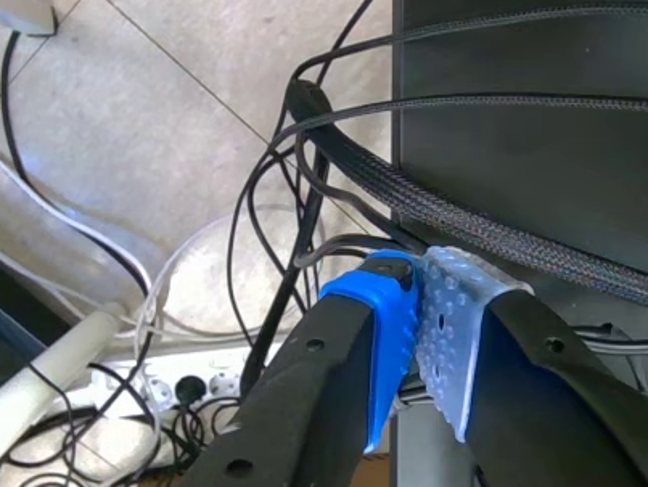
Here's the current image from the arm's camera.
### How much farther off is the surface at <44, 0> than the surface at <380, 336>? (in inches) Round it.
The surface at <44, 0> sits deeper in the scene than the surface at <380, 336>, by 26 in.

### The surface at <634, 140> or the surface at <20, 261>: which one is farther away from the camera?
Between the surface at <634, 140> and the surface at <20, 261>, the object deeper in the scene is the surface at <20, 261>.

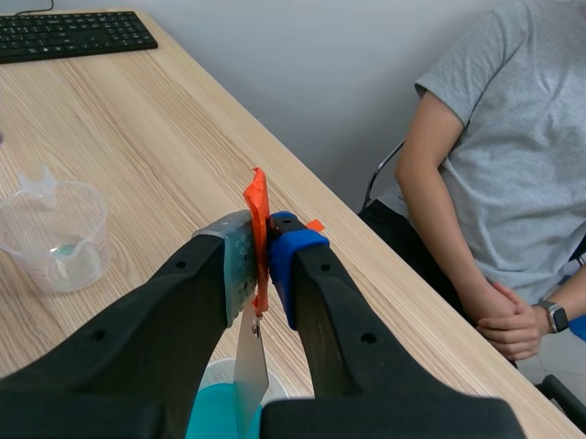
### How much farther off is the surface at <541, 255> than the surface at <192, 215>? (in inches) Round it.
The surface at <541, 255> sits deeper in the scene than the surface at <192, 215>, by 9 in.

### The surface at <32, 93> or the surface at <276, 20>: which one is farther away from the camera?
Between the surface at <32, 93> and the surface at <276, 20>, the object deeper in the scene is the surface at <276, 20>.

